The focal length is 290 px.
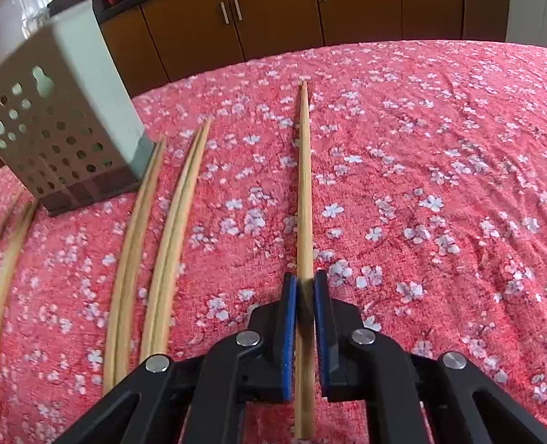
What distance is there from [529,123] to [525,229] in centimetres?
12.2

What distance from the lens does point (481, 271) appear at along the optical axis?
0.116 metres

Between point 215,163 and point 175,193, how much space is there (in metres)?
0.038

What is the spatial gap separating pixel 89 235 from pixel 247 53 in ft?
4.189

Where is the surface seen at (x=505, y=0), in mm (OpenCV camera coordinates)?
(1262, -1248, 885)

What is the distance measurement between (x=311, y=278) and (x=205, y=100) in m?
0.226

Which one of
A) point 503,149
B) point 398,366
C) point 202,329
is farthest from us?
point 503,149

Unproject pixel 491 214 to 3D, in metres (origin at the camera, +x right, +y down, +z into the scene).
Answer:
(0.120, -0.003, 0.130)

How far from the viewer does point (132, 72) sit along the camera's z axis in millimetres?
1174

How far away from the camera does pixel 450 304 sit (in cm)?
11.1

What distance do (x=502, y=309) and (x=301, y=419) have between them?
10.2 cm

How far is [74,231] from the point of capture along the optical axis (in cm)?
20.2

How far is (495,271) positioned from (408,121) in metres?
0.131

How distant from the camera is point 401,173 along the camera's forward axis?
0.163 m

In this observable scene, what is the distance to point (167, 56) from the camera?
45.26 inches

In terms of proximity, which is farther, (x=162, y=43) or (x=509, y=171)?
(x=162, y=43)

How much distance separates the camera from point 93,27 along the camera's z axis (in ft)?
0.463

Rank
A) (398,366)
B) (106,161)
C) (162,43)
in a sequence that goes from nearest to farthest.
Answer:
(398,366)
(106,161)
(162,43)

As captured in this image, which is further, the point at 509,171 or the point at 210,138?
the point at 210,138

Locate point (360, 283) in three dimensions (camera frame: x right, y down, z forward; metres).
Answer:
(0.039, 0.029, 0.129)

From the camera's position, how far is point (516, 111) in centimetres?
17.9

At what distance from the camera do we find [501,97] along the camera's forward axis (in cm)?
19.3
